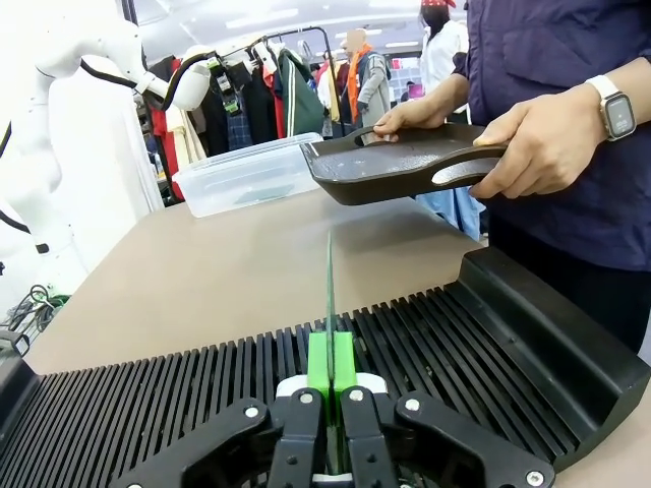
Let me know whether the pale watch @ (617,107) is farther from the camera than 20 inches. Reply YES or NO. NO.
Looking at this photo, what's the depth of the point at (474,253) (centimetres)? 28.6 centimetres.
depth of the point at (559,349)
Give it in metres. 0.178 metres.
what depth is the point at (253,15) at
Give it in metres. 4.323 metres.
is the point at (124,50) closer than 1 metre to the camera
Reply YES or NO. YES.
